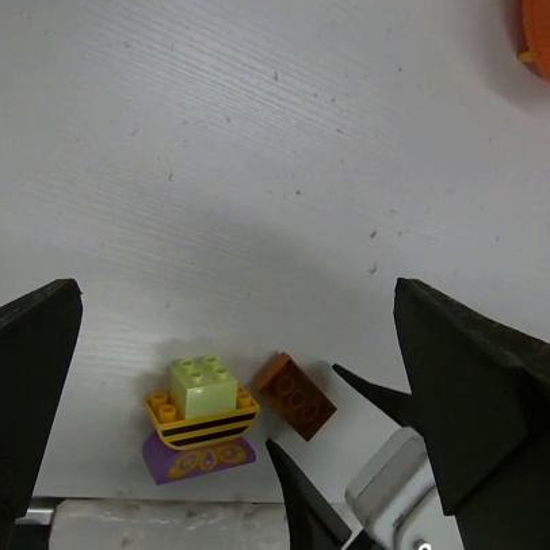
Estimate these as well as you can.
Which way would a fan aimed from the purple brick at pixel (171, 465) at the orange-brown brick at pixel (282, 384) push the air, left or right as seen by the camera? Answer in JSON. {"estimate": "right"}
Is the purple brick at pixel (171, 465) closer to the image's left edge than to its right edge? Answer in JSON. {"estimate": "yes"}
